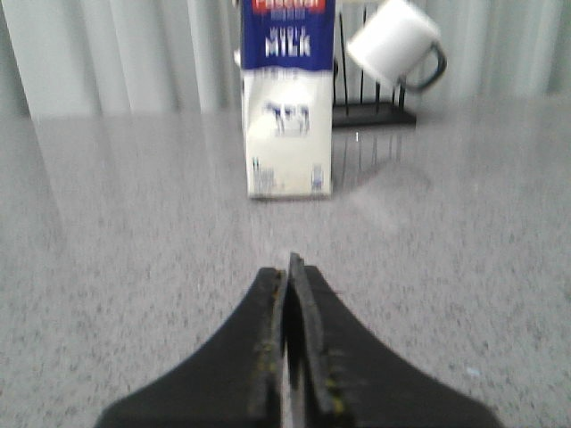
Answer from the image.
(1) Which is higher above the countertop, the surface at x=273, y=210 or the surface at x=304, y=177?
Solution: surface at x=304, y=177
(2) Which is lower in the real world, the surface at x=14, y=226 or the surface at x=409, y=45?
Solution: surface at x=14, y=226
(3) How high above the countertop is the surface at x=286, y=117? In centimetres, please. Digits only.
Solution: 7.6
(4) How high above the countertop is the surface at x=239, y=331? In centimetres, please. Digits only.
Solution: 10.5
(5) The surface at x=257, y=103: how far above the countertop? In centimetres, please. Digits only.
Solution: 8.7
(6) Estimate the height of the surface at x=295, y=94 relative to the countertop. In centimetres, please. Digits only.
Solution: 9.3
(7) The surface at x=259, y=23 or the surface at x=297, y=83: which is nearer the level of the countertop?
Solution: surface at x=297, y=83
